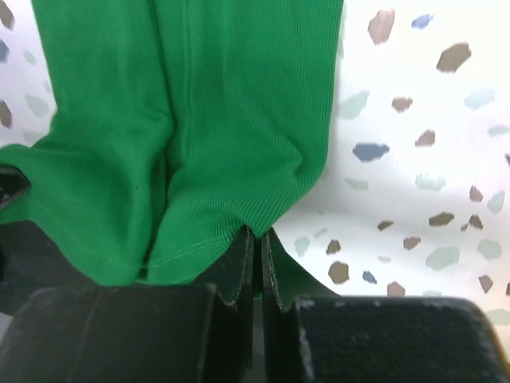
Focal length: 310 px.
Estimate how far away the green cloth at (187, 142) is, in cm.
19.2
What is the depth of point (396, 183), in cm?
18.7
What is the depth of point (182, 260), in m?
0.161
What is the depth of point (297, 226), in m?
0.214
